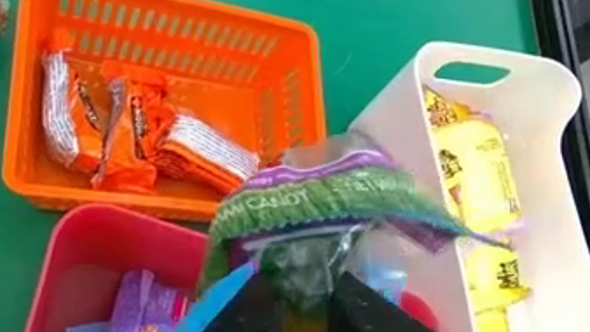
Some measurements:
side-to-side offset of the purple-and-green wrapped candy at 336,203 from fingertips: 7 mm to the right
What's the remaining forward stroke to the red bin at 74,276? 151 mm
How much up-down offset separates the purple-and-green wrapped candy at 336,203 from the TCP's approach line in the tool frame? 20 mm up
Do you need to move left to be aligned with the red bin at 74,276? yes
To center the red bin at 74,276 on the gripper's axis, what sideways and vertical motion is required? 93 mm to the left / 72 mm down
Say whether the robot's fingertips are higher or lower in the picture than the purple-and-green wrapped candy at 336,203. lower
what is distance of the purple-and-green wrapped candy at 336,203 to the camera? 105 mm
